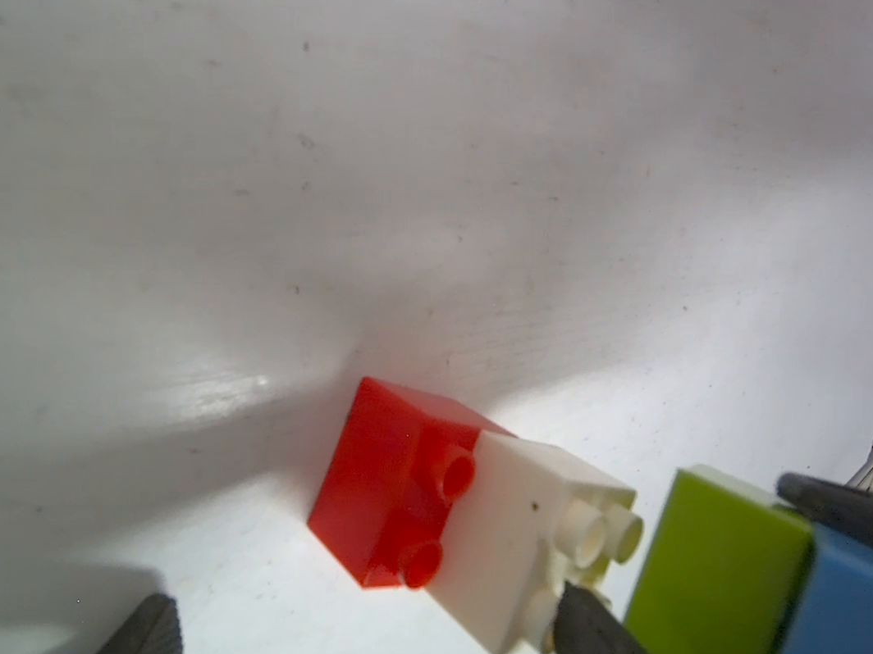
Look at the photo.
What's the straight-line gap from fingertip to the lime-green brick located at (719, 583)? Roughly is fine. -> About 6 centimetres
